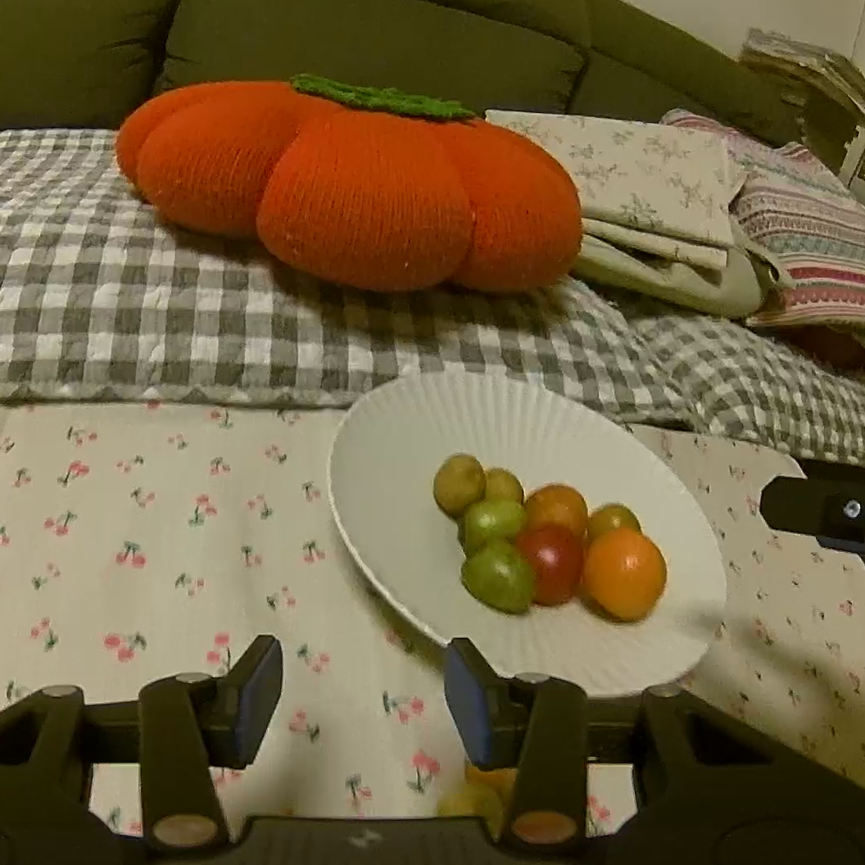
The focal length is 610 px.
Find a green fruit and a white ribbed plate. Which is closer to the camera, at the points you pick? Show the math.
Green fruit: pixel (496, 576), depth ~ 26.0 cm
White ribbed plate: pixel (392, 442), depth ~ 32.1 cm
Depths: 26.0 < 32.1
Closer: green fruit
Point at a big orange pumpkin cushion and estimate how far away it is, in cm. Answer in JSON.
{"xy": [387, 191], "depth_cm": 31.7}
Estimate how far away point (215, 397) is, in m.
0.341
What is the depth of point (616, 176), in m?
0.557
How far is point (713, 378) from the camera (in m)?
0.488
